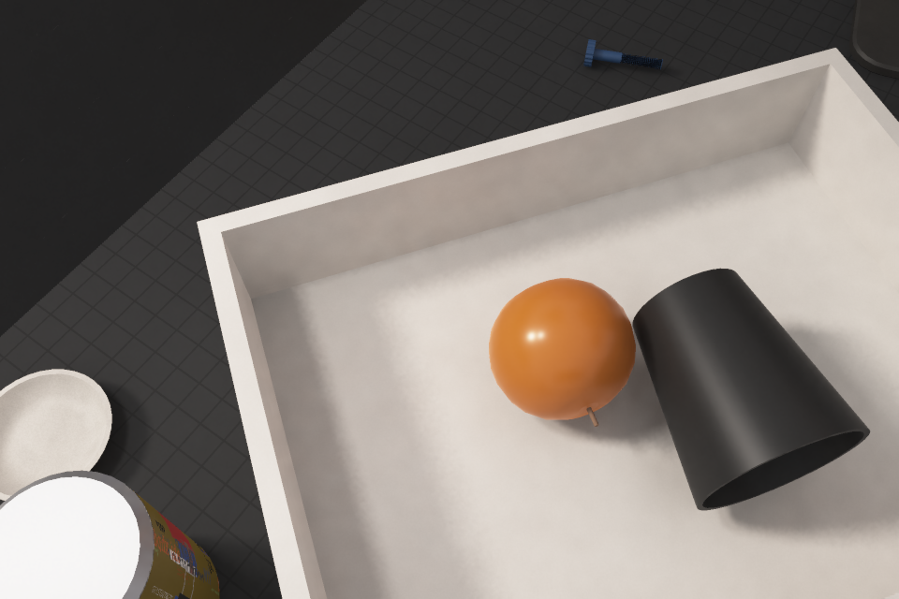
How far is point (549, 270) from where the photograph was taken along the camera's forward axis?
1.644ft

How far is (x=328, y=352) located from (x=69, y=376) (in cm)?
14.6

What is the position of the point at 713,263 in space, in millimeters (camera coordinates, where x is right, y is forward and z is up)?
(166, 502, 23)

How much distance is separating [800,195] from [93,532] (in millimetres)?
459

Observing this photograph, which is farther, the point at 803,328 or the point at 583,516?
the point at 803,328

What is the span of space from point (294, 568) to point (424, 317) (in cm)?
18.4

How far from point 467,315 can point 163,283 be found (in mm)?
193

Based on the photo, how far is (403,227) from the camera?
483 mm

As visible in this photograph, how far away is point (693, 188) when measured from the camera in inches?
20.95

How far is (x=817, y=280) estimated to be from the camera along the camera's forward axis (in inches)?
19.50

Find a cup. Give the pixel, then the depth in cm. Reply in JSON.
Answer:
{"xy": [738, 391], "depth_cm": 37.1}

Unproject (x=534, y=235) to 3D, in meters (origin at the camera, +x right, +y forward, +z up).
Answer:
(0.055, 0.514, 0.041)

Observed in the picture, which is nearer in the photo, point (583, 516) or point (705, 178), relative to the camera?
point (583, 516)

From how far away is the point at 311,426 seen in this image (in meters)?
0.450

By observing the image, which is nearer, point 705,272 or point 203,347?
point 705,272

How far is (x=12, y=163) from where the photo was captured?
75.5 centimetres

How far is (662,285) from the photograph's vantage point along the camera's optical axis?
49.4cm

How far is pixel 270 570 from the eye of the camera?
1.358 ft
